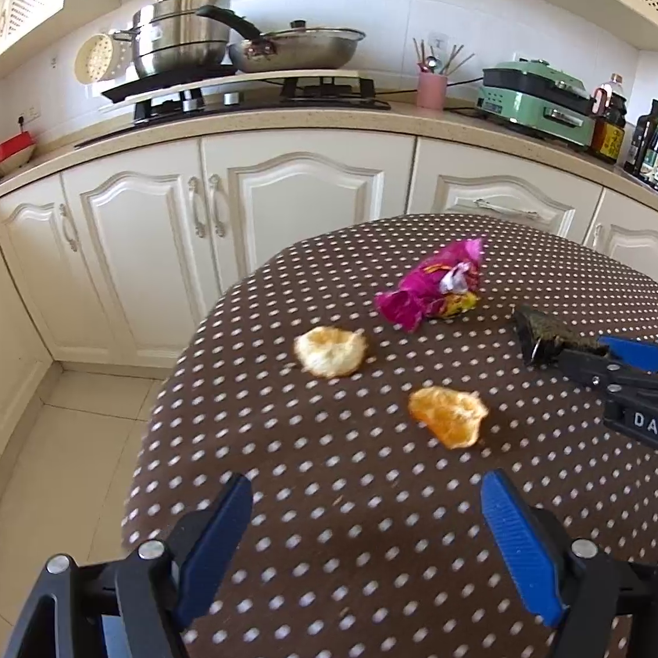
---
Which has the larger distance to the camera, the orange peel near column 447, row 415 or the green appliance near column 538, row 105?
the green appliance

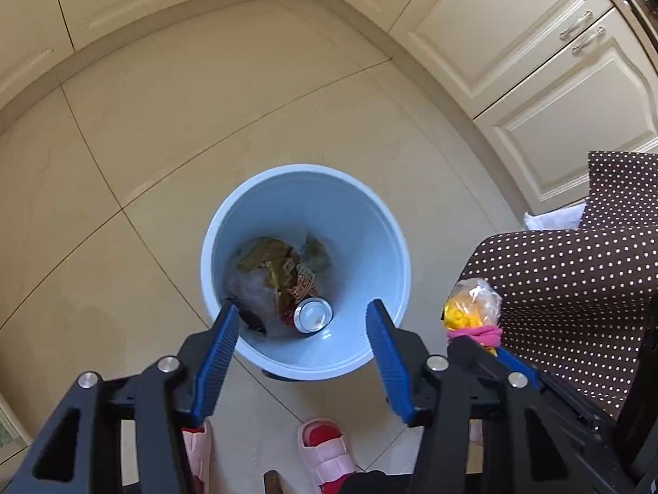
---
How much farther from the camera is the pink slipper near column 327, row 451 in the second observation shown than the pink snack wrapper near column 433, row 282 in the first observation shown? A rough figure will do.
23 cm

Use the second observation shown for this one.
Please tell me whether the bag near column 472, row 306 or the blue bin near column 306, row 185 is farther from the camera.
the blue bin

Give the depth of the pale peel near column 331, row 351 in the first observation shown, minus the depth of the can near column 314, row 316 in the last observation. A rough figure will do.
-25 cm

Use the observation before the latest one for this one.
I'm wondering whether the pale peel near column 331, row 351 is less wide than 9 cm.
yes

